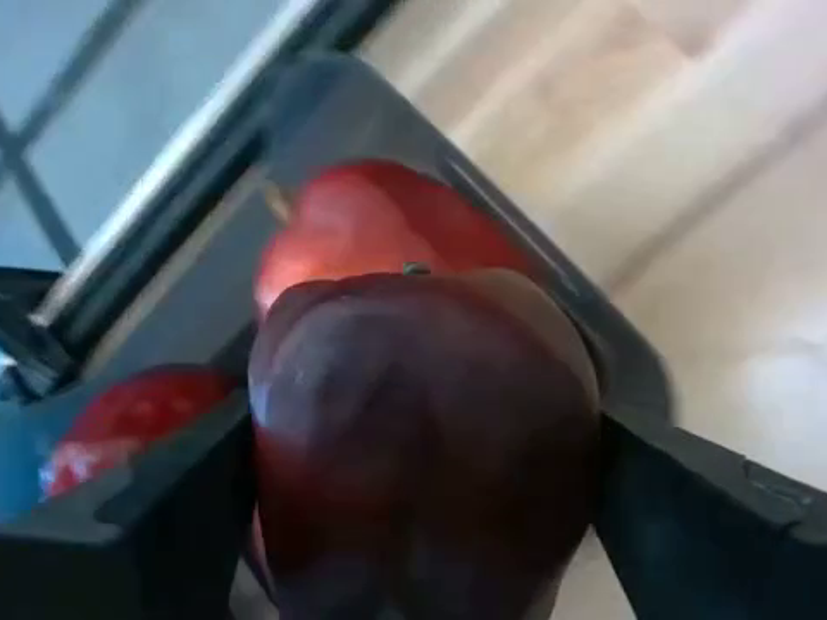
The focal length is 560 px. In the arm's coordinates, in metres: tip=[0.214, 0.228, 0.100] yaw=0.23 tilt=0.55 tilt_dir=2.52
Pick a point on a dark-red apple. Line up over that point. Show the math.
Dark-red apple: pixel (422, 438)
Where the gripper would land: (418, 413)
Gap right in the image ≈ 0.008 m
Gap up in the image ≈ 0.000 m
Image right, in the arm's axes = (cos(yaw), sin(yaw)) = (cos(0.23), sin(0.23)) = (0.974, 0.228)
Image up, in the arm's axes = (-sin(yaw), cos(yaw)) = (-0.228, 0.974)
Move = gap right × image right + gap up × image up = 0.008 × (0.974, 0.228) + 0.000 × (-0.228, 0.974) = (0.008, 0.002) m
Target = tip + move = (0.214, 0.228) + (0.008, 0.002) = (0.222, 0.230) m
Distance to move = √(0.008² + 0.002²) = 0.008 m
Lined up already (within 0.02 m)? 0.008 < 0.02, so yes
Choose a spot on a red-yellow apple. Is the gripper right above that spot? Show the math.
Red-yellow apple: pixel (371, 214)
Where the gripper would land: (418, 413)
Gap right in the image ≈ -0.024 m
Gap up in the image ≈ 0.050 m
Image right, in the arm's axes = (cos(yaw), sin(yaw)) = (cos(0.23), sin(0.23)) = (0.974, 0.228)
Image up, in the arm's axes = (-sin(yaw), cos(yaw)) = (-0.228, 0.974)
Move = gap right × image right + gap up × image up = -0.024 × (0.974, 0.228) + 0.050 × (-0.228, 0.974) = (-0.035, 0.043) m
Target = tip + move = (0.214, 0.228) + (-0.035, 0.043) = (0.179, 0.271) m
Distance to move = √((-0.035)² + 0.043²) = 0.055 m
Lined up (within 0.02 m)? 0.055 ≥ 0.02, so no
